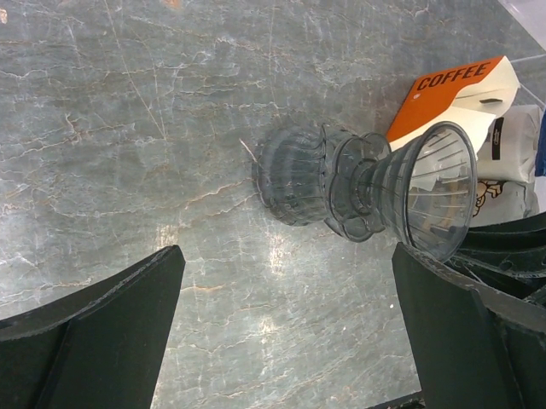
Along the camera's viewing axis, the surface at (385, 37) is 48.3 centimetres out.
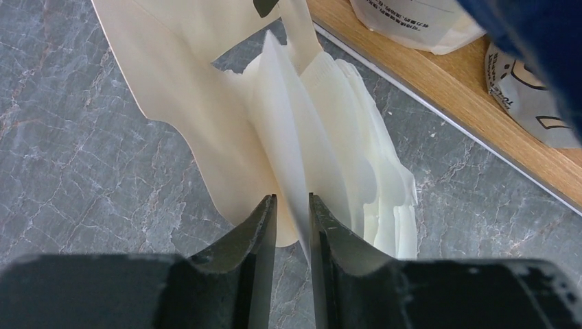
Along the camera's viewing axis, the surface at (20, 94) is 22.3 centimetres out.
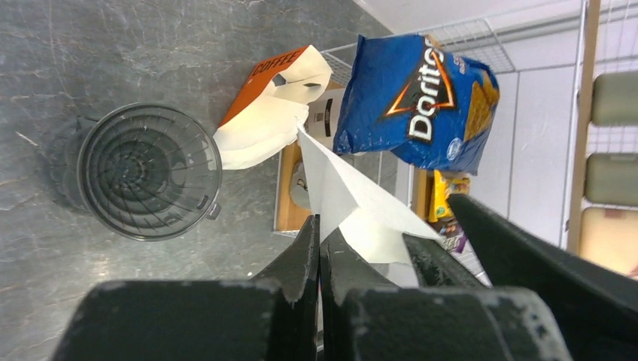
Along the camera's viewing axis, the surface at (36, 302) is 32.9 centimetres out.
